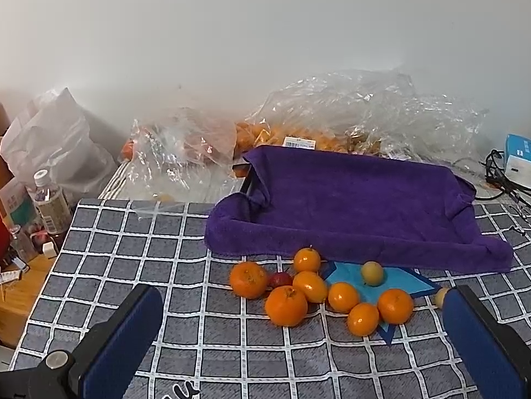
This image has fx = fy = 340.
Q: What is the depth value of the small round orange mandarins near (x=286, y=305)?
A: 31.0 cm
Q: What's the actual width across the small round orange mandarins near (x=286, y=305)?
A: 4.3 cm
